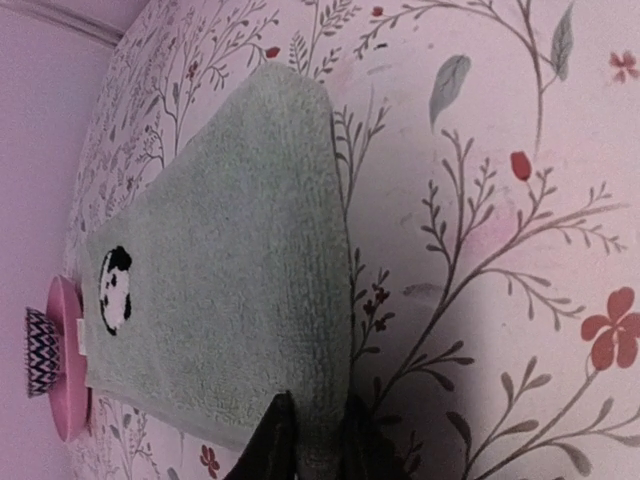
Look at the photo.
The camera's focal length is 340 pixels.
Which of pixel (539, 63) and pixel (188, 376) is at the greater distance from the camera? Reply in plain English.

Pixel (188, 376) is deeper.

